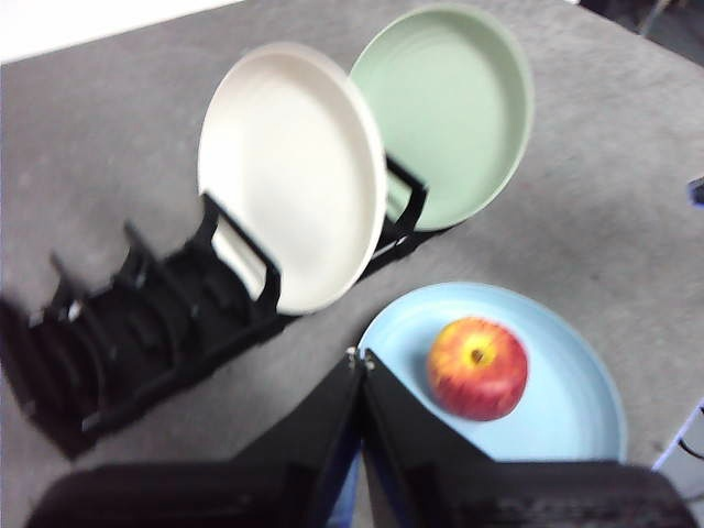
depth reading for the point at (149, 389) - 35.7 cm
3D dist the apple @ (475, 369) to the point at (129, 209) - 36.8 cm
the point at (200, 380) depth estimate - 38.4 cm
